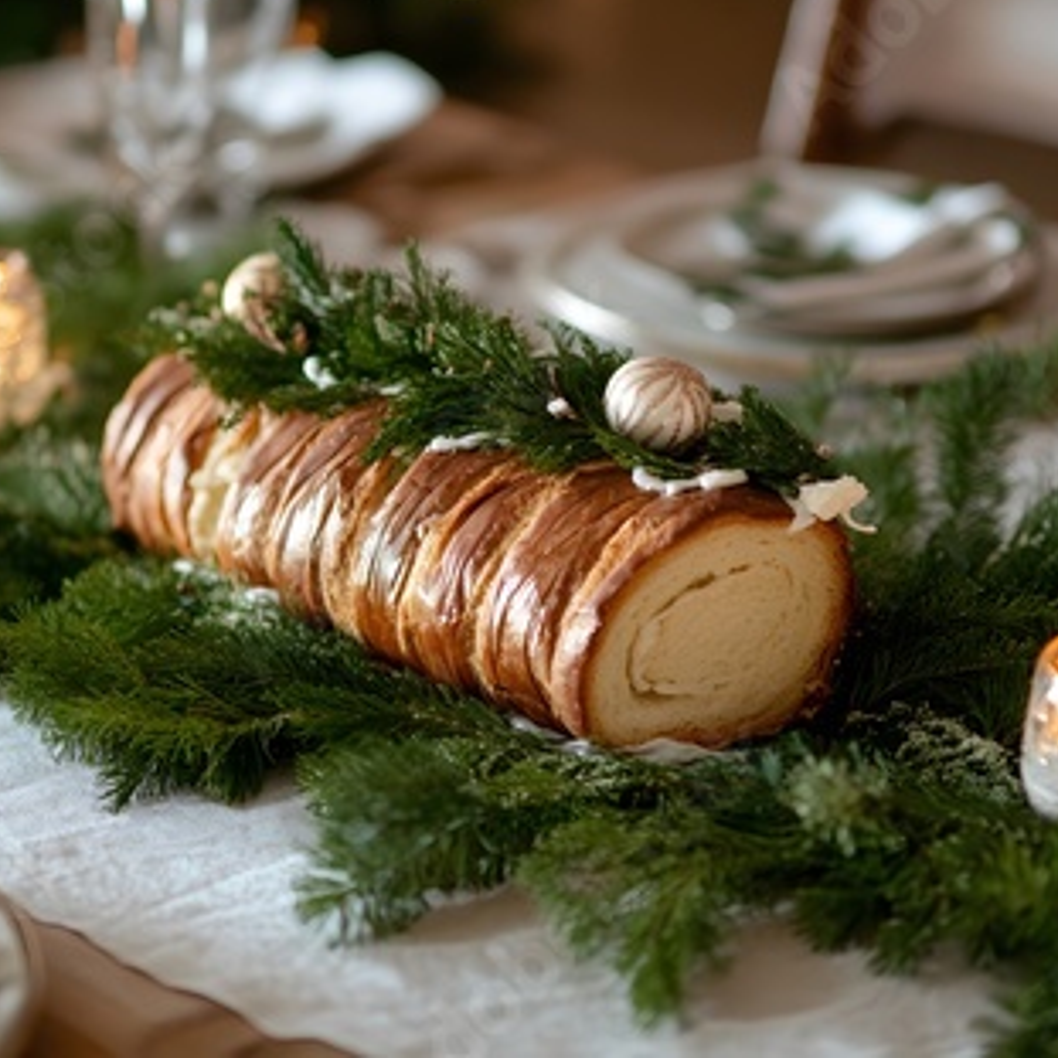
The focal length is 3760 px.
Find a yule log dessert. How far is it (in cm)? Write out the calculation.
Position in the image: (491, 501)
Endpoints: (137, 379), (845, 631)
Apparent size = √((845 − 137)² + (631 − 379)²) = 752 px
True size ≈ 26.6 cm
Depth = focal length × true size / apparent size = 3760 × 26.6 / 752 = 133.0 cm
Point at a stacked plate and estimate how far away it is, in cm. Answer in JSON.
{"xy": [818, 273], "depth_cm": 176.1}
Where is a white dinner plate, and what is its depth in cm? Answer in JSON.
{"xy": [760, 348], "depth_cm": 166.8}
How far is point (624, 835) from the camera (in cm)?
124.2
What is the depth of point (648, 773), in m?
1.287
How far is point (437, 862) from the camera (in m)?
1.243
